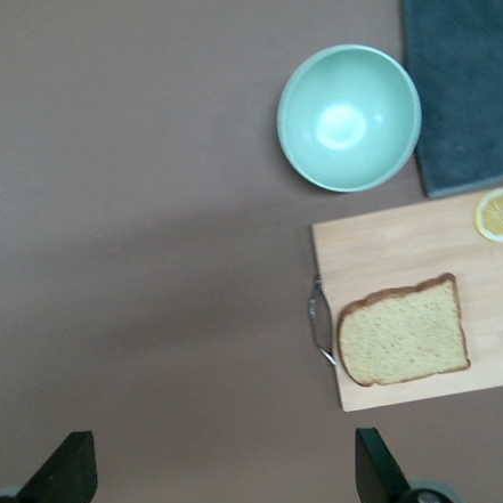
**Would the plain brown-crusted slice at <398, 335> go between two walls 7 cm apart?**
no

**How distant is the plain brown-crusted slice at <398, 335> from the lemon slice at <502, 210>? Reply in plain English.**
My estimate is 17.7 cm.

